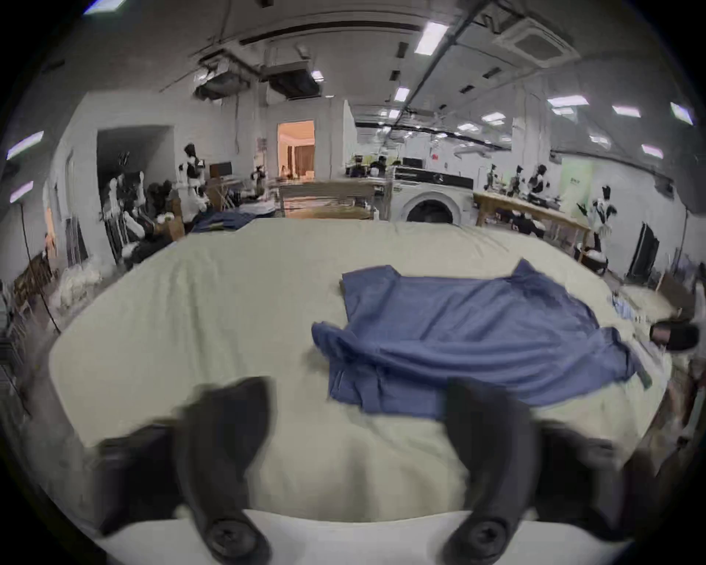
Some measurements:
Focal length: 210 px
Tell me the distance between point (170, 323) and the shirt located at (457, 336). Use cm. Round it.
51 cm
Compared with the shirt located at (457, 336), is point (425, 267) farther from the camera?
yes
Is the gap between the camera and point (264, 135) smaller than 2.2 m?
no
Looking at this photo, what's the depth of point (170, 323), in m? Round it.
0.29 m
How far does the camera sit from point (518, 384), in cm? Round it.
21 cm
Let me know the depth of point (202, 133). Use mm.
3245 mm
